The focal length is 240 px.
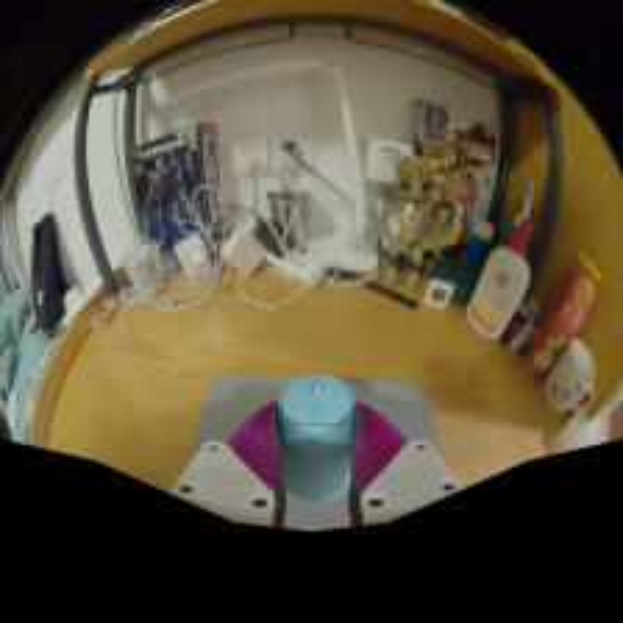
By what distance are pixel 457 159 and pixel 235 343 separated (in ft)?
1.697

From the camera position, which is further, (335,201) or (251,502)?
(335,201)

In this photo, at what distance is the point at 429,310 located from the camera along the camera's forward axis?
377 mm

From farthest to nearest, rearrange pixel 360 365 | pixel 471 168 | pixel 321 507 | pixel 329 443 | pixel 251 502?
pixel 471 168 > pixel 360 365 > pixel 321 507 > pixel 329 443 > pixel 251 502

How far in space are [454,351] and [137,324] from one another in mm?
521

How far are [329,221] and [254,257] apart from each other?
0.198 metres

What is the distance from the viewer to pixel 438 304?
38.2 centimetres

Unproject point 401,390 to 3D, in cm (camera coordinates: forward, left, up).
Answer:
(26.6, -10.7, -9.5)

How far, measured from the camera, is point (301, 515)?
16.1 centimetres

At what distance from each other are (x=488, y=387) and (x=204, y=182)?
23.54 inches

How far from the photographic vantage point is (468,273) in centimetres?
40.5

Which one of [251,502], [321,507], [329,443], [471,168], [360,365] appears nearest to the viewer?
[251,502]

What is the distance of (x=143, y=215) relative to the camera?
42.6 centimetres

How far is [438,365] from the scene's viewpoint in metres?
0.292

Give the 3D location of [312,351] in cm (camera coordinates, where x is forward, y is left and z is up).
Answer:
(31.5, -0.1, -5.4)

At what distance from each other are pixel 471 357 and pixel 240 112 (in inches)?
24.21

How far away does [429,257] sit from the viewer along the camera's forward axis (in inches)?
18.19

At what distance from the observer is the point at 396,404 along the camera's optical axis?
0.830 feet

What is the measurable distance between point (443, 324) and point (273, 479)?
1.177 feet

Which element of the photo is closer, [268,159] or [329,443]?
[329,443]

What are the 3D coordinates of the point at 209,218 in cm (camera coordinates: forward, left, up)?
(45.7, 21.6, 19.5)

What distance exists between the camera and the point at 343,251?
473 millimetres

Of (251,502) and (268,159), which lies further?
(268,159)
